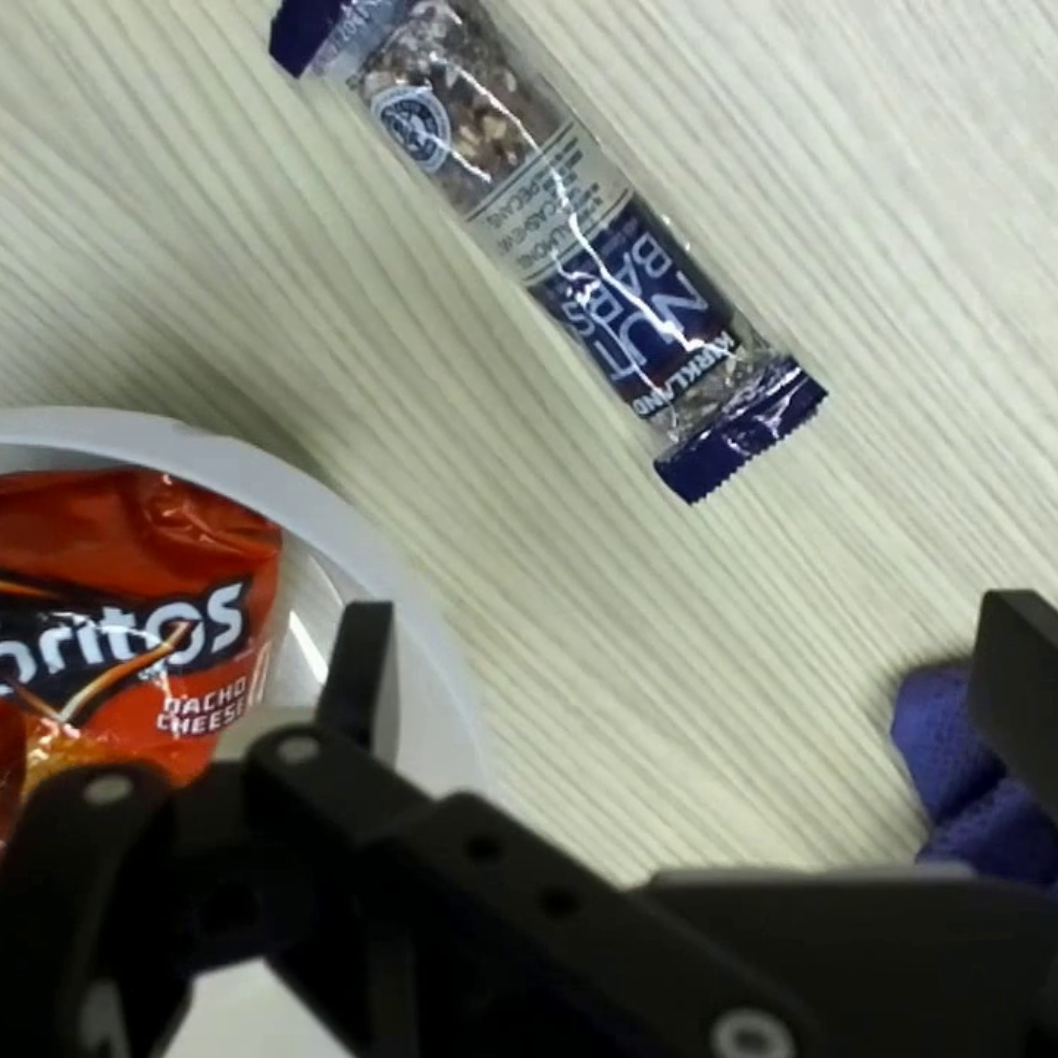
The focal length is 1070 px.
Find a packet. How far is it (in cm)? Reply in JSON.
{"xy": [470, 115], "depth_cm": 24.7}
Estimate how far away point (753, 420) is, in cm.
27.6
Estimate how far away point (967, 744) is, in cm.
30.9
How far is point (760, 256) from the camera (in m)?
0.274
